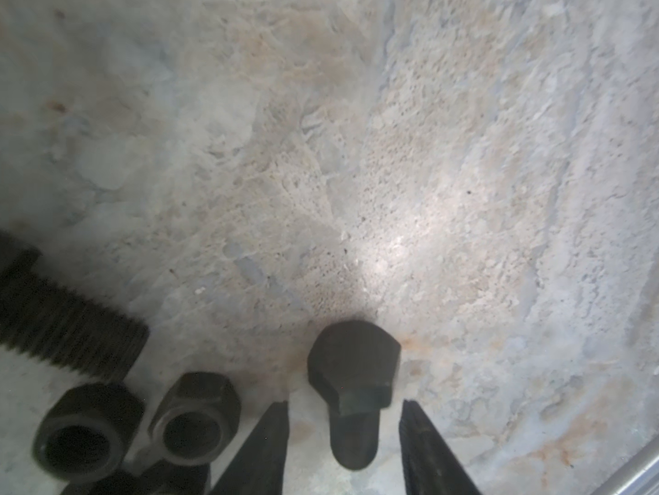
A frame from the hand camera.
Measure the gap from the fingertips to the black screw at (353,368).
approx. 26 millimetres

